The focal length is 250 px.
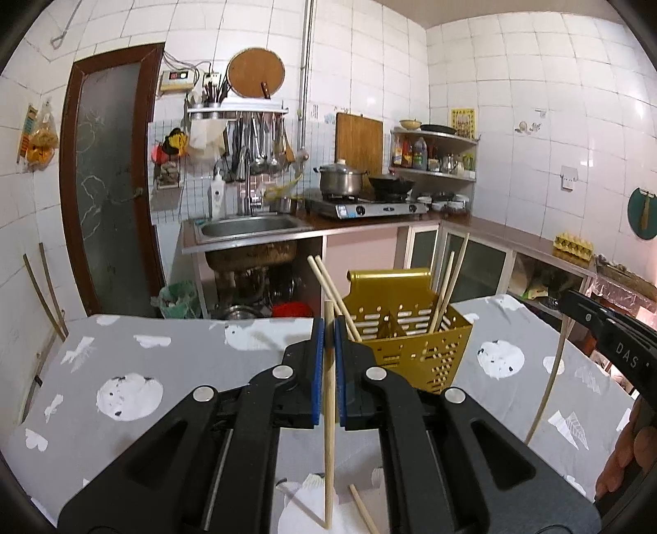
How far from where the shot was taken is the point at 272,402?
0.059 m

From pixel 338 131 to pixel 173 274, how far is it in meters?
1.437

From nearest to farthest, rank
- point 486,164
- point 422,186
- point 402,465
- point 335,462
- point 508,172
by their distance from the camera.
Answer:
point 402,465, point 335,462, point 508,172, point 486,164, point 422,186

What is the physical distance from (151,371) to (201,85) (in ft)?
4.791

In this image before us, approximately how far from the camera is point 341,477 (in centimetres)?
19.1

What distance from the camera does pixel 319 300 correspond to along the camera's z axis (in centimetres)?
128.6

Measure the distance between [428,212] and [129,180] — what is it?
1.991m

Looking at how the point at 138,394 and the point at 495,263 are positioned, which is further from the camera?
the point at 495,263

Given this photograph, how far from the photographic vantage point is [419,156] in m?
1.845

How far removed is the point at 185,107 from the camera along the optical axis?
1055 mm

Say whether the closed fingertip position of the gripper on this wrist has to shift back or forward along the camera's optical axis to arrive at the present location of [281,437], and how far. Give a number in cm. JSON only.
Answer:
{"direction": "forward", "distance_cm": 10.6}

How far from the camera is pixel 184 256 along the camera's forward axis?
136.5 cm

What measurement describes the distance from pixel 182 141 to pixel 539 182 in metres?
2.315

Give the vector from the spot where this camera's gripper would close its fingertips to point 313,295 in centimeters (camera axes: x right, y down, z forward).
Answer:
(-7.5, 14.0, 118.5)

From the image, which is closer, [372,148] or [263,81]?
[263,81]

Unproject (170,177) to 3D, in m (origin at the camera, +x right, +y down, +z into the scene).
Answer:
(-0.781, -0.417, 1.032)

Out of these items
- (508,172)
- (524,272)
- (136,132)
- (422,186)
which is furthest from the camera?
(422,186)

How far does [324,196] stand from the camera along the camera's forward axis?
140.1cm

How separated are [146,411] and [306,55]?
189.8cm

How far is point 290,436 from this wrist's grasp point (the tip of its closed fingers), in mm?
204

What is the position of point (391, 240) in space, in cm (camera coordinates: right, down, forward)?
(37.5, -12.5, 147.6)

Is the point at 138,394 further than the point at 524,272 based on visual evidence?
No

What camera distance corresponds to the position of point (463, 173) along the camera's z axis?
1.753 m

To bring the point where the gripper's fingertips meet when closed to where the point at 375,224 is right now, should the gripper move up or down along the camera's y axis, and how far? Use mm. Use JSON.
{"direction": "up", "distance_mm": 229}

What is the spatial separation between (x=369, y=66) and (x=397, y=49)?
46.0cm

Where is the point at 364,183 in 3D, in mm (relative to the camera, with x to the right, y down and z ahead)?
(249, -531, 1672)

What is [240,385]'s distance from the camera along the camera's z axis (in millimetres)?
304
